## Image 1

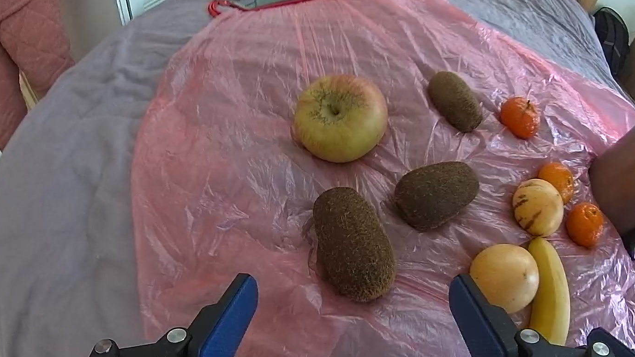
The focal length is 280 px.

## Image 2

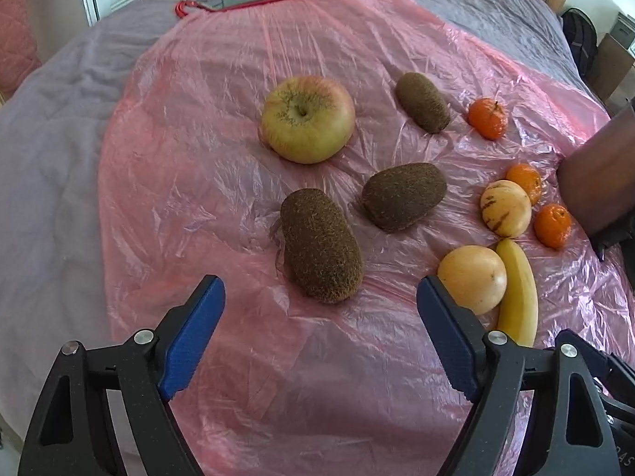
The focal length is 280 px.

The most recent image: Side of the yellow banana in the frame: right.
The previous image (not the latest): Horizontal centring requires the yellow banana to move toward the left.
